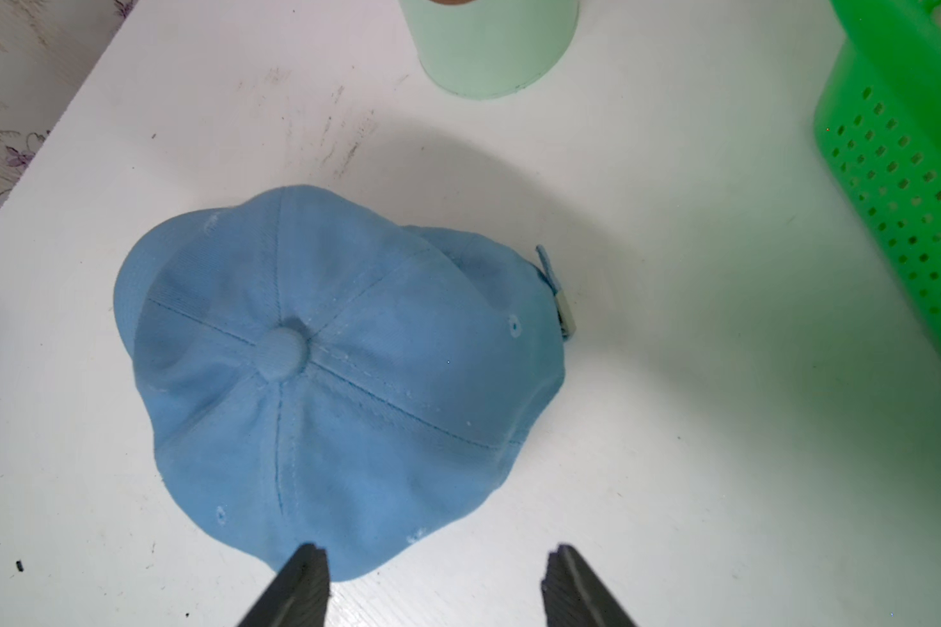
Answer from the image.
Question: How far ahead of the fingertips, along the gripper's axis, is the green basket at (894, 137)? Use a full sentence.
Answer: Looking down the gripper's axis, the fingertips are behind the green basket at (894, 137) by 108 mm.

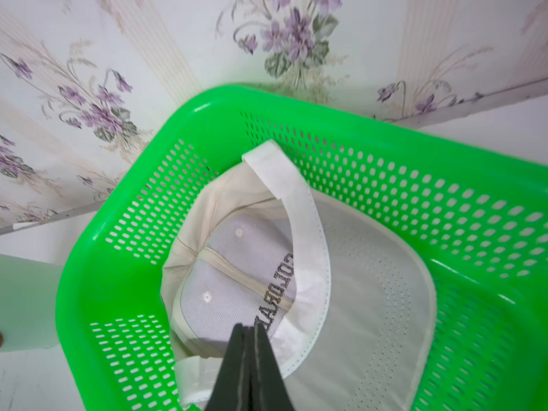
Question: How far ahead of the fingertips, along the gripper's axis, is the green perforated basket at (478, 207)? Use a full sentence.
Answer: Looking down the gripper's axis, the fingertips are behind the green perforated basket at (478, 207) by 65 mm.

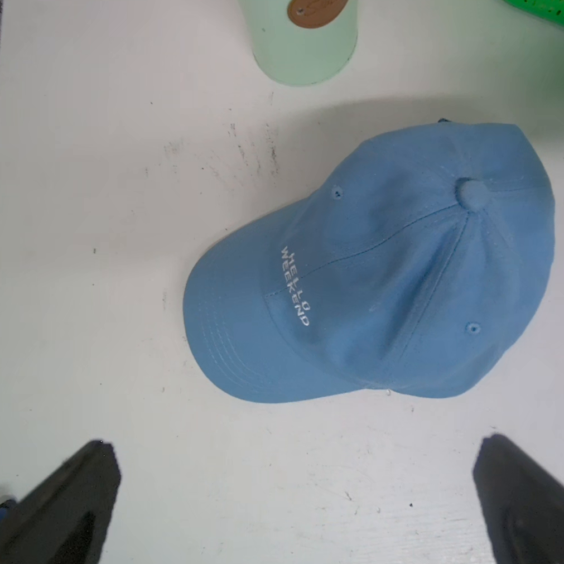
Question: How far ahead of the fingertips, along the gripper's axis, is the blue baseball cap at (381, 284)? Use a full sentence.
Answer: Looking down the gripper's axis, the fingertips are behind the blue baseball cap at (381, 284) by 107 mm.

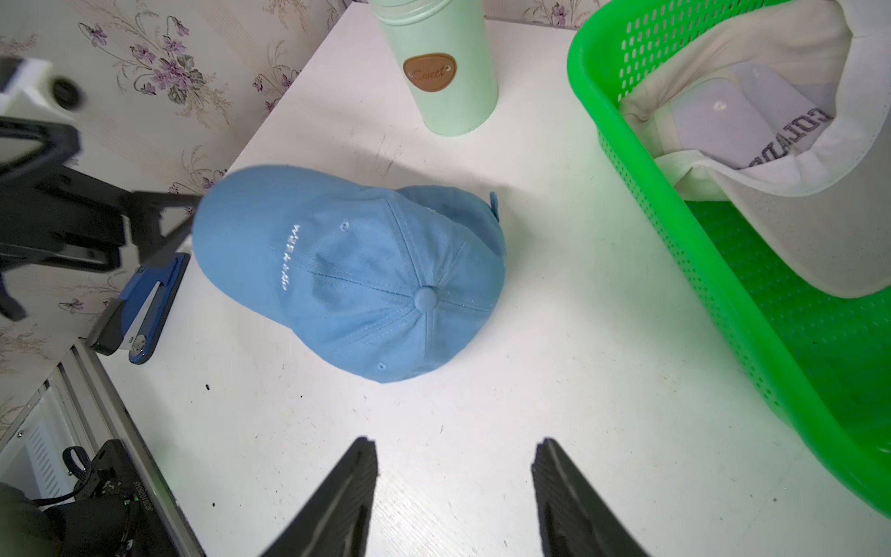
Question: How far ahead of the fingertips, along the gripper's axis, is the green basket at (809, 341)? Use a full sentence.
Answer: Looking down the gripper's axis, the fingertips are behind the green basket at (809, 341) by 125 mm.

